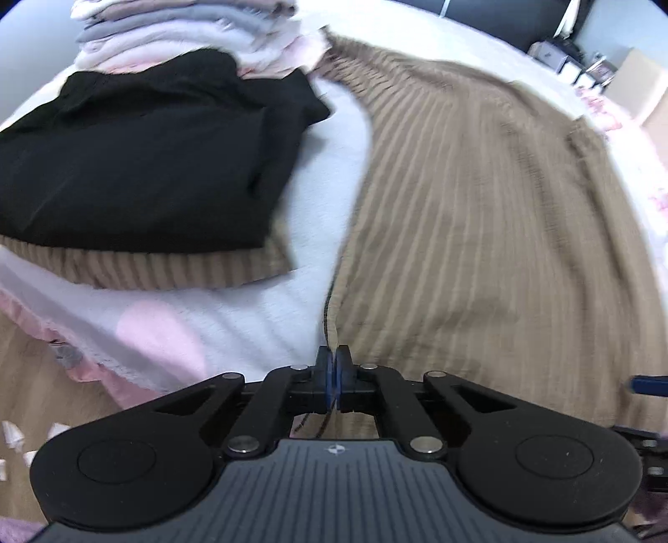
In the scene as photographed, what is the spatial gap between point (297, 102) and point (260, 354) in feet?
0.646

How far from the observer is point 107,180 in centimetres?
15.5

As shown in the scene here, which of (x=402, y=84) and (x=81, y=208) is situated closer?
(x=81, y=208)

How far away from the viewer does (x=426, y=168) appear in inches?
11.49

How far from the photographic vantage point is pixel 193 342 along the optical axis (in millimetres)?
186

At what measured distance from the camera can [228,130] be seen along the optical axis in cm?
19.2

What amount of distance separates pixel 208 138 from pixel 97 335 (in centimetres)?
16.2

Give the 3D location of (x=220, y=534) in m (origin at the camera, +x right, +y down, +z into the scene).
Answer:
(-0.018, 0.041, 0.035)

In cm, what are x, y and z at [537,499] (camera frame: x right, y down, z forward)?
(3.7, 4.0, 3.8)

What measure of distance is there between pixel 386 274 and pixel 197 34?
0.295 metres

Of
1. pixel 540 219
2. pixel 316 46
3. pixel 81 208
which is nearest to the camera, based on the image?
pixel 81 208

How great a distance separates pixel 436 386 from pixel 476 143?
0.337 m

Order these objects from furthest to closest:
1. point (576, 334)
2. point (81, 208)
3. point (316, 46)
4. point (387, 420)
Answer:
point (316, 46) → point (576, 334) → point (81, 208) → point (387, 420)

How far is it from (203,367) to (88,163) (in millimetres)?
163

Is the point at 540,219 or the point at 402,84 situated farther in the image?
the point at 402,84

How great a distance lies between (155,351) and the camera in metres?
0.180

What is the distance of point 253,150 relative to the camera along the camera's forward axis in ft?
0.622

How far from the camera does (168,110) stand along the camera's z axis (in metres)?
0.187

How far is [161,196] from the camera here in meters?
0.161

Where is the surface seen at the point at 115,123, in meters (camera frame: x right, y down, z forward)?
(-0.172, -0.124, 0.177)

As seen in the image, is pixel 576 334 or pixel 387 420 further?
pixel 576 334

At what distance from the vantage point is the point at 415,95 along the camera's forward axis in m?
0.364

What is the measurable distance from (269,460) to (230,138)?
198 millimetres
